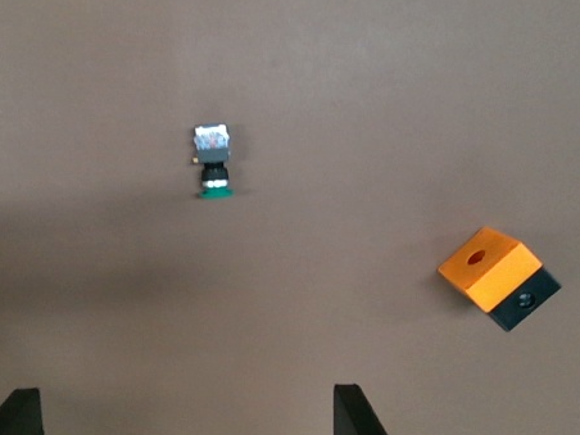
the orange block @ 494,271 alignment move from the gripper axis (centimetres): right by 28.5, down by 3.5
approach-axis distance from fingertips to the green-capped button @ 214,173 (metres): 0.375
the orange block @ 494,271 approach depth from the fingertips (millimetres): 321
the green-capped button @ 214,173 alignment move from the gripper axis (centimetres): right by 0.8, up by 5.9
